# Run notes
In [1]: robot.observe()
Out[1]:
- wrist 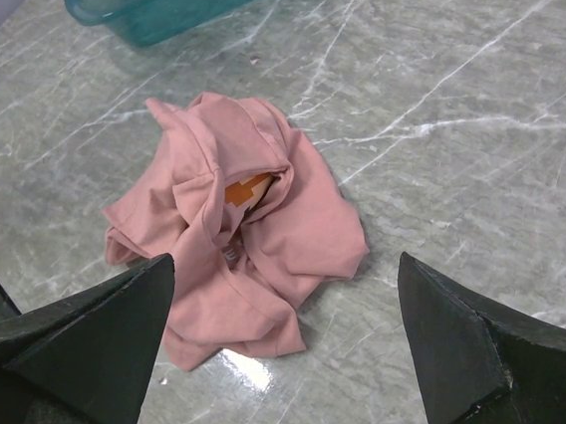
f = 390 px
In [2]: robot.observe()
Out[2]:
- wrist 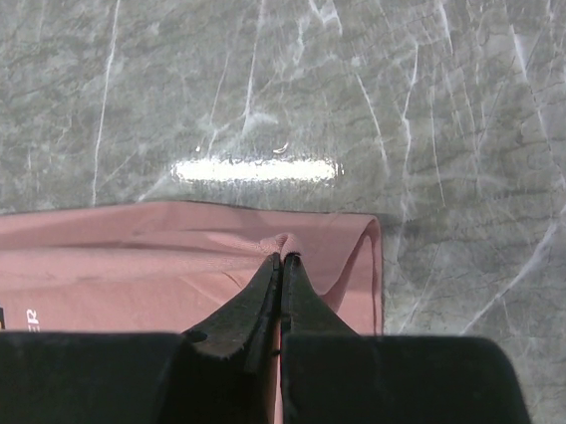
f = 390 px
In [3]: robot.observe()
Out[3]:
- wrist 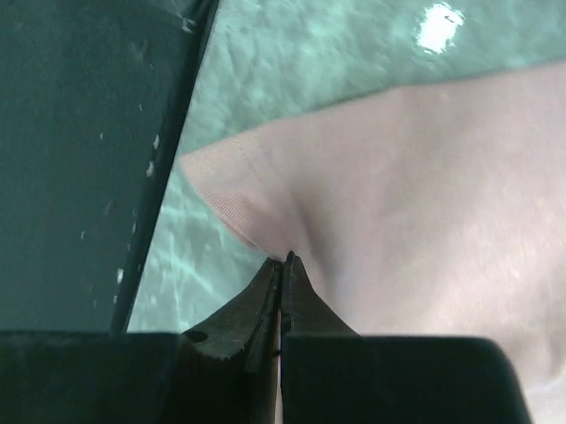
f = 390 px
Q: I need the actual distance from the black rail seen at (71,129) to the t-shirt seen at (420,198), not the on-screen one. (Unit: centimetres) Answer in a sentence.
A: It's about 12.7 cm.
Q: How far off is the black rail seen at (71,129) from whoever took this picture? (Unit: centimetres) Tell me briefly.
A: Looks like 14.1 cm.
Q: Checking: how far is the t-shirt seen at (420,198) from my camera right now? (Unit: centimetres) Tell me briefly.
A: About 14.0 cm.
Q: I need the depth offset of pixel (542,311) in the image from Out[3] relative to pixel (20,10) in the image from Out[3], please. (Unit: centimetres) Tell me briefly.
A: By about 2.8 cm.
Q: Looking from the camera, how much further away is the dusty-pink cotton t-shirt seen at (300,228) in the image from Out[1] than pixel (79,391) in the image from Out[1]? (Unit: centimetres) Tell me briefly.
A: About 26.5 cm.
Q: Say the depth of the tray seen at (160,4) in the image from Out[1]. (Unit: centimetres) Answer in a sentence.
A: I'd say 49.2 cm.
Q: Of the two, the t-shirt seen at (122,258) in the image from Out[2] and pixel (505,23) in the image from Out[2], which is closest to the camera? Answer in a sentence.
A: Pixel (505,23) in the image from Out[2] is nearer the lens.
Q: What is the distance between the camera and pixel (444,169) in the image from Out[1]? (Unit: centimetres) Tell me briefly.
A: Around 37.5 cm.
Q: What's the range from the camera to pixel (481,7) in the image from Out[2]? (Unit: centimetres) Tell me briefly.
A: Depth: 18.2 cm.
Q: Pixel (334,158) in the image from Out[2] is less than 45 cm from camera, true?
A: Yes.
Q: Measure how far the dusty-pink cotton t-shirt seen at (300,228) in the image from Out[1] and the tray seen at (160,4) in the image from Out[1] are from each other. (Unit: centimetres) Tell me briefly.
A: About 34.9 cm apart.
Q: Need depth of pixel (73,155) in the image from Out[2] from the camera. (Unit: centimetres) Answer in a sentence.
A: Its depth is about 30.3 cm.
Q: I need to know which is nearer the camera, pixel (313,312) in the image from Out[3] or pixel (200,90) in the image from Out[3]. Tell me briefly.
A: Pixel (313,312) in the image from Out[3], I think.
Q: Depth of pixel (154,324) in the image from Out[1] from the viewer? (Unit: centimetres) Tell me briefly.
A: Somewhere near 13.1 cm.
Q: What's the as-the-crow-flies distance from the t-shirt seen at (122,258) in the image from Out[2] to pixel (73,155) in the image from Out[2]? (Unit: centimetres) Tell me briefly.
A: Estimated: 9.2 cm.
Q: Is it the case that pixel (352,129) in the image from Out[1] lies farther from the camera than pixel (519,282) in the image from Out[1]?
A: Yes.
